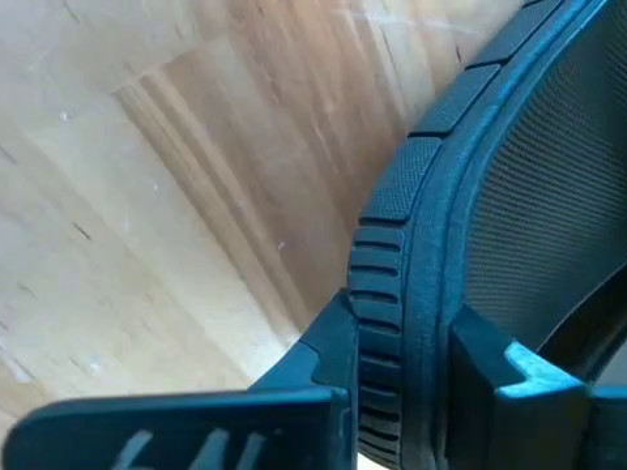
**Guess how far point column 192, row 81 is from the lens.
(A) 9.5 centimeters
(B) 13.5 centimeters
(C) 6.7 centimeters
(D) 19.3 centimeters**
(A)

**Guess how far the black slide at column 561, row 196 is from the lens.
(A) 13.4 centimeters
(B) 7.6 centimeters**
(A)

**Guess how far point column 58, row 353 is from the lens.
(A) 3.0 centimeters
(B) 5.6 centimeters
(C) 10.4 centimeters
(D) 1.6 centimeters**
(C)

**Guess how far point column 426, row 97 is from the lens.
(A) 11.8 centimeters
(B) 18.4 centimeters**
(A)

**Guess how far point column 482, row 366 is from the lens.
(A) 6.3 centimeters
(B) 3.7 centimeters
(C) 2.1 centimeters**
(A)

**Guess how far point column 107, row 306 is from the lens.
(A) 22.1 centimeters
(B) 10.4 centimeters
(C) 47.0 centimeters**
(B)

